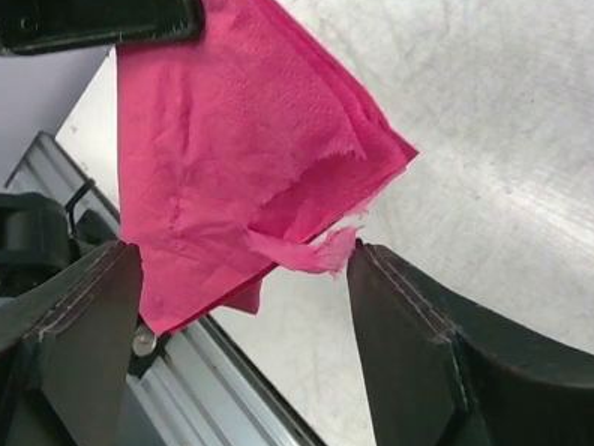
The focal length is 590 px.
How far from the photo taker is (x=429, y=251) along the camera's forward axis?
0.41m

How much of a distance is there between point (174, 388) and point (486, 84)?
13.54 inches

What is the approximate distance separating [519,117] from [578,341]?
5.80 inches

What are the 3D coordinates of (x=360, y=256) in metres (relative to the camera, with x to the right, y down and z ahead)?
(0.014, 0.007, 0.139)

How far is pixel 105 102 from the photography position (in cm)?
69.3

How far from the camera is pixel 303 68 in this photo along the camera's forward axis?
0.482 feet

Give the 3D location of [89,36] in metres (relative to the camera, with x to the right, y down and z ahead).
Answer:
(-0.064, -0.057, 0.173)

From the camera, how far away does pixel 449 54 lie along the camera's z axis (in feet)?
1.47

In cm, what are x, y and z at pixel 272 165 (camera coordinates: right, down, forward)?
(-0.7, -1.6, 16.4)

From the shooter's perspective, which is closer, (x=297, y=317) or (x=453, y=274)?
(x=453, y=274)

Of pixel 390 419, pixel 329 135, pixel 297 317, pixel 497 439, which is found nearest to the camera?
pixel 497 439

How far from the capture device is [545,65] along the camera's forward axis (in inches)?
15.95

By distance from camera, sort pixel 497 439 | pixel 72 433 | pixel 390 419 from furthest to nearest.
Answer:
pixel 390 419 > pixel 72 433 > pixel 497 439

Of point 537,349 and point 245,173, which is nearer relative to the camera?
point 537,349

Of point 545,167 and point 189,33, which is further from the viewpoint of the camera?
point 545,167

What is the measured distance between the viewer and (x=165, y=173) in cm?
18.2

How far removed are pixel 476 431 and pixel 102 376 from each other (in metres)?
0.07

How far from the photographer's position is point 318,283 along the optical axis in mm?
454

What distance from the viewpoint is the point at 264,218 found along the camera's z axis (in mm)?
176

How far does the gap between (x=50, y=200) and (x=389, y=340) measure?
1.479ft

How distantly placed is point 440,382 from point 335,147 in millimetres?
79

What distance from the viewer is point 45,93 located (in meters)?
0.74

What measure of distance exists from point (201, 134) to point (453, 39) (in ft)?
1.10
